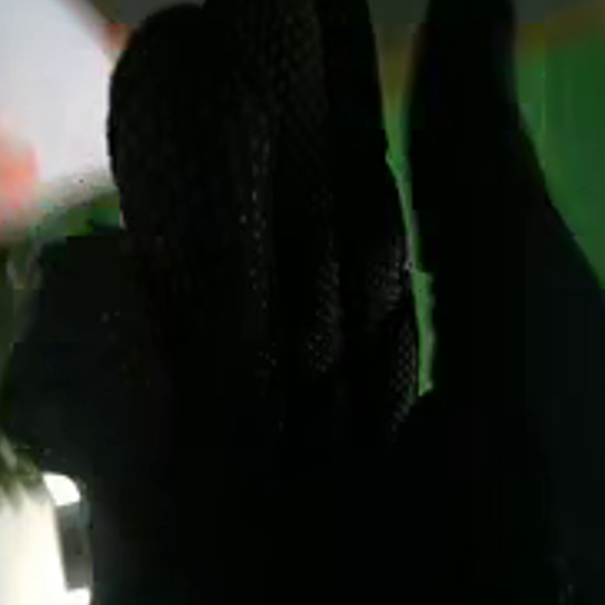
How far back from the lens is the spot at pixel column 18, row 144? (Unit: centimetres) Depth: 24.9 cm.
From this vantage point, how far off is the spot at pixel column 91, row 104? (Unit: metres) I'd estimate 0.235 m.
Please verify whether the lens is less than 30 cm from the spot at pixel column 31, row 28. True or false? True
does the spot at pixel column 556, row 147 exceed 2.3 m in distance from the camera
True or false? False
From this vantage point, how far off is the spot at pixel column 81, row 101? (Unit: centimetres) Around 22.9 cm.
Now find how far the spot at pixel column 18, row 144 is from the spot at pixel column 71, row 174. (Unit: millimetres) 90 mm or so.
